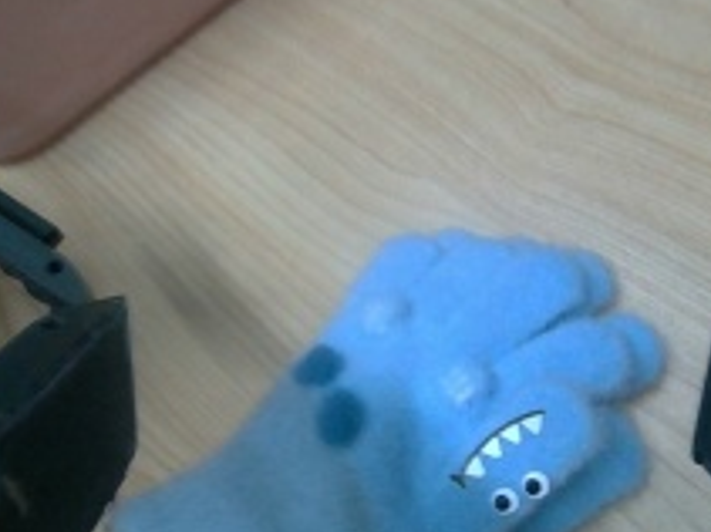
Query: Which object lies further away from the lens, the surface at (160, 493) or the surface at (571, 85)?
Result: the surface at (571, 85)
Query: Depth of the surface at (308, 489) minus depth of the surface at (82, 402) (cm)?
Result: 8.9 cm
Query: Find the depth of the surface at (224, 304). Answer in cm.
Result: 23.4 cm
Query: Distance, the surface at (82, 402) to the surface at (571, 85) (cm)?
Result: 20.9 cm
Query: Please determine how far apart the surface at (160, 493) and the surface at (678, 277) are. Answer in cm.
Result: 14.3 cm
Query: Distance of the surface at (497, 200) from camera < 10 cm?
Result: no
